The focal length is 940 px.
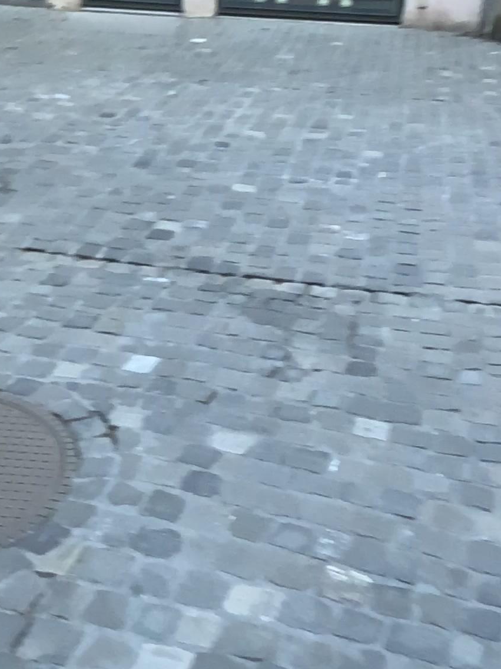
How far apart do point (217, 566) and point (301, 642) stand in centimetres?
26

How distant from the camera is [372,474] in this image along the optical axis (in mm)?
2231

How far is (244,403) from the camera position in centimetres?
250

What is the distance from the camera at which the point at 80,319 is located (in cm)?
290

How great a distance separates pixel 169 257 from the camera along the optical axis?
11.1 feet

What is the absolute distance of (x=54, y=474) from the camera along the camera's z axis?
2.19m

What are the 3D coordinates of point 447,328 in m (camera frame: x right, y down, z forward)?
(0.62, -0.02, 2.96)

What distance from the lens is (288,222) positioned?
3.73m

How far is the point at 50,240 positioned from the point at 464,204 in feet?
5.76

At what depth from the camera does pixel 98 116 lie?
16.0ft

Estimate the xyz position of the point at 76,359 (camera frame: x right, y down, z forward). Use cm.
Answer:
(-49, 7, 267)

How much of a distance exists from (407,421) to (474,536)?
0.47 m

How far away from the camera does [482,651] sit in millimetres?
1740

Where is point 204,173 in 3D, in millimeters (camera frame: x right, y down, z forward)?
(-205, -719, 4194)

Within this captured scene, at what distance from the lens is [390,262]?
11.2 ft
